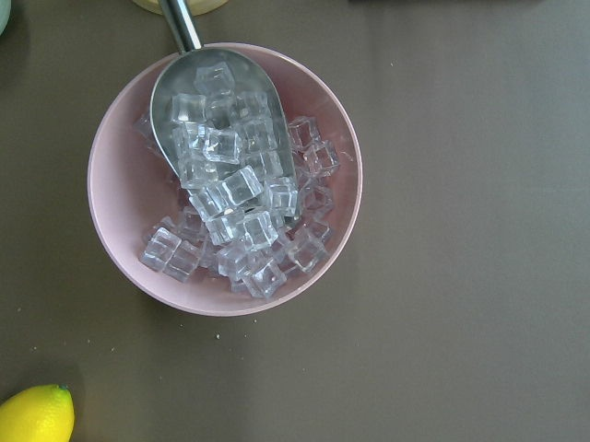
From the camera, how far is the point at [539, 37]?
409 mm
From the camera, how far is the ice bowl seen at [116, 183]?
333 mm
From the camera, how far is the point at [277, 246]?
320 mm
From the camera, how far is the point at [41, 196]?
408 mm
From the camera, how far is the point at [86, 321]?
398 mm
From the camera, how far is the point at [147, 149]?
360 mm
